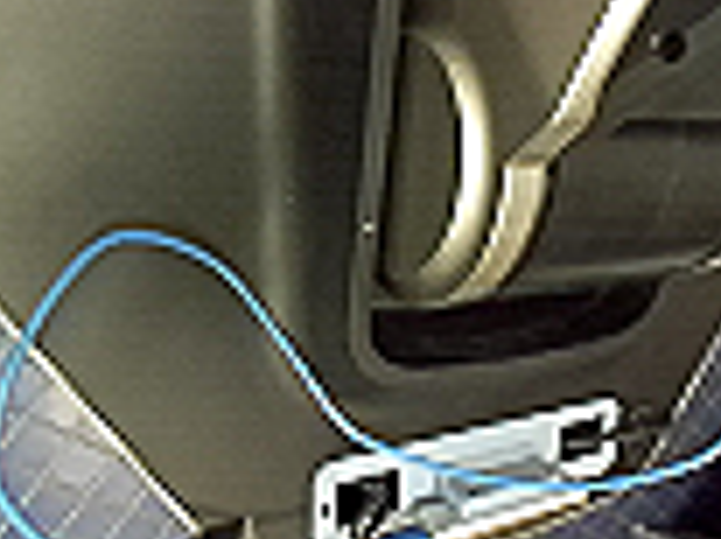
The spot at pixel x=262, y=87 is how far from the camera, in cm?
~26.3 cm.
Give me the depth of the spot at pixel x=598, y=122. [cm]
~20.4 cm.
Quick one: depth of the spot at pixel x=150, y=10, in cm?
~23.9 cm.
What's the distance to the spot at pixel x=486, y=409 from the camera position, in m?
~0.365 m.
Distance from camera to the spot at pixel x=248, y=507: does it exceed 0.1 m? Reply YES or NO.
YES.
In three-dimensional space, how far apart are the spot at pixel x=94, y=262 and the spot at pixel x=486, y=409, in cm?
~23.1 cm.
